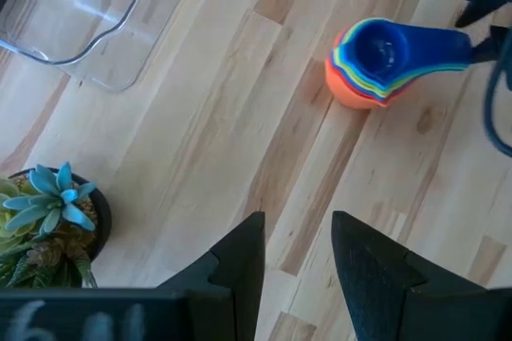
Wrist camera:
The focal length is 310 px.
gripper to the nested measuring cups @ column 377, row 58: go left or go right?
Right.
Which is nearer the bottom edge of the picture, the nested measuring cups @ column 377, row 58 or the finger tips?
The finger tips.
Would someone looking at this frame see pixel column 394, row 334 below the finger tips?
Yes.
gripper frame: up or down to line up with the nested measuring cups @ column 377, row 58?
Up.
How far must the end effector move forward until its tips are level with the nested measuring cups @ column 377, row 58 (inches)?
7.7 inches.
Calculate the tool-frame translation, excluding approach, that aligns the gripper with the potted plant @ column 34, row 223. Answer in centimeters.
Left: 20.0 centimeters / down: 6.3 centimeters.
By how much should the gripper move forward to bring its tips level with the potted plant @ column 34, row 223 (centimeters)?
11.5 centimeters.
